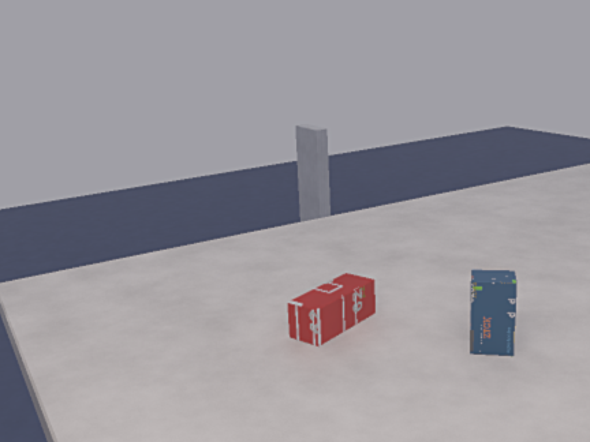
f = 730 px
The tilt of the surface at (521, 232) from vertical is 90°.
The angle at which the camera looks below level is 16°.
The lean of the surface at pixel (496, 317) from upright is 0°.
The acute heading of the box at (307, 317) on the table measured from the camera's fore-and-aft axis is 41°.
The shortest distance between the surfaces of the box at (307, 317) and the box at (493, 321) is 90 millimetres.
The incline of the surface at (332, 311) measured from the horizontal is 89°.
